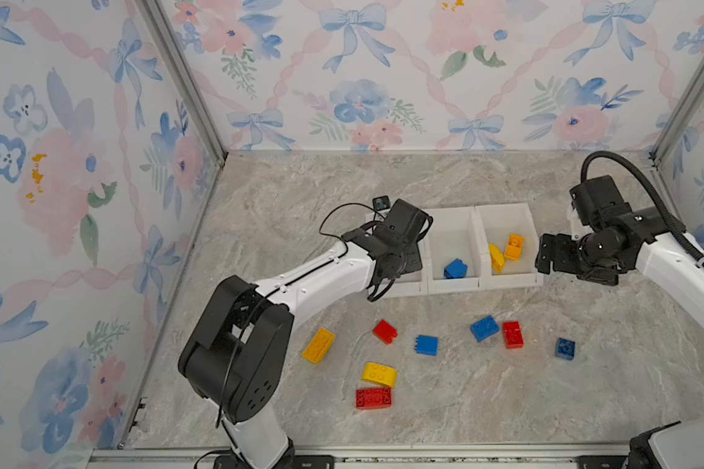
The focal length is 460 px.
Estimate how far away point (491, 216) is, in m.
1.01
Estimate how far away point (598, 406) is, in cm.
83.4
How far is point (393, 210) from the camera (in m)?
0.73
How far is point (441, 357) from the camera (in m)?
0.89
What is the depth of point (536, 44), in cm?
102.5
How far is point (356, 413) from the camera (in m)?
0.82
